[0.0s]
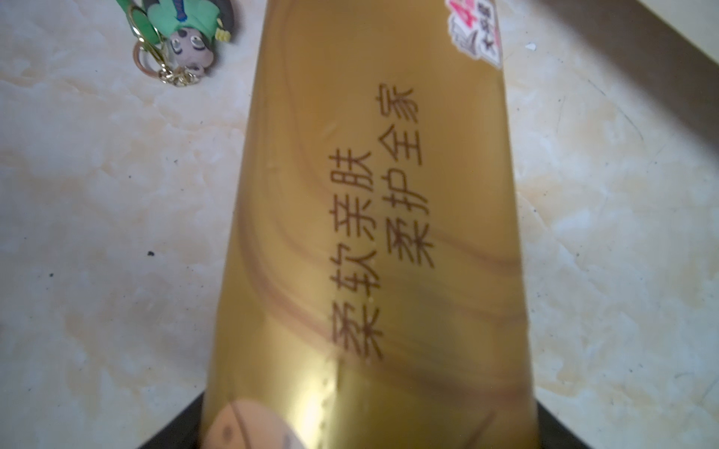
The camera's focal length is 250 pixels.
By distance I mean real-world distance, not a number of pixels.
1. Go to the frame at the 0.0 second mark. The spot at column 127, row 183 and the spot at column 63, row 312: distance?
Best guess: 6.9 cm.
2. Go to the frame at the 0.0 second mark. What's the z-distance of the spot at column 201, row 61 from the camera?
Somewhere near 14.4 cm.
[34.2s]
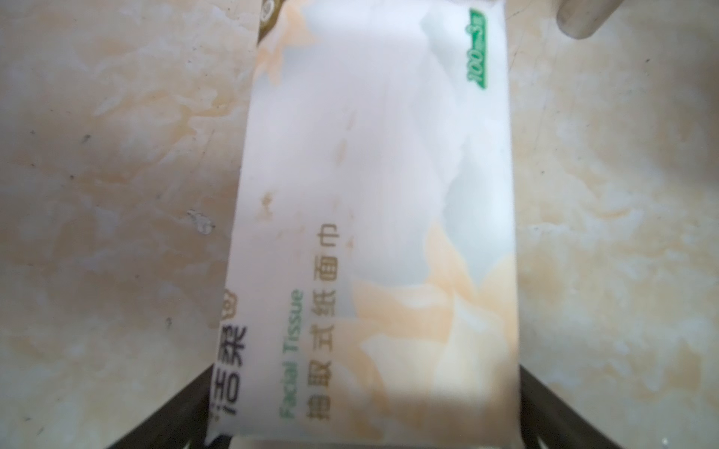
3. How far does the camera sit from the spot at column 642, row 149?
Close to 13.4 cm.
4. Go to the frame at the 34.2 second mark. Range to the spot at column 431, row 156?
It's about 7.8 cm away.
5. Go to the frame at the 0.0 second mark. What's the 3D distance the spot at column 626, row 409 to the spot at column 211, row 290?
The distance is about 22.0 cm.
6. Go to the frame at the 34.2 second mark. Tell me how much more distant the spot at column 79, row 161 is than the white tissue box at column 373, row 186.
It's 6.1 cm deeper.
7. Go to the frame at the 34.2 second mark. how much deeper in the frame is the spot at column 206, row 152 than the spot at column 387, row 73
5.5 cm behind.
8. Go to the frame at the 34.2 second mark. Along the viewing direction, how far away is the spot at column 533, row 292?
Its depth is about 12.0 cm.
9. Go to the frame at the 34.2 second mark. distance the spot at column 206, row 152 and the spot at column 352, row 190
That's roughly 10.5 cm.
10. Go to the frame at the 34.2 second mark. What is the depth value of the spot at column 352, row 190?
About 7.6 cm from the camera.
